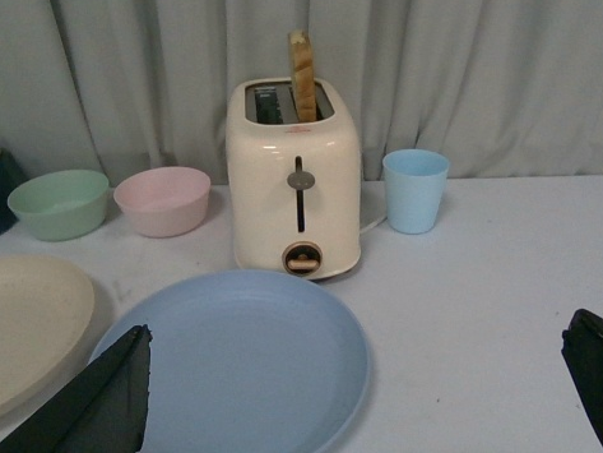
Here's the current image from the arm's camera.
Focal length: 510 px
Does the camera see the spot at (479, 194) at a greater distance than the blue plate at (239, 375)? (yes/no)
Yes.
Which is closer to the camera if you compare the spot at (235, 91) and the spot at (439, 393)?
The spot at (439, 393).
How far away from the viewer does the spot at (278, 235) sit?
49.5 cm.
depth of the spot at (453, 0)
57.5 cm.
Check whether the distance from the camera to the spot at (97, 32) is below 30 cm. (yes/no)
No.
what depth is the spot at (272, 449) at
36.7 cm.
Please compute the straight-line distance between the blue plate at (239, 375) and the spot at (278, 235).
13.8 cm.
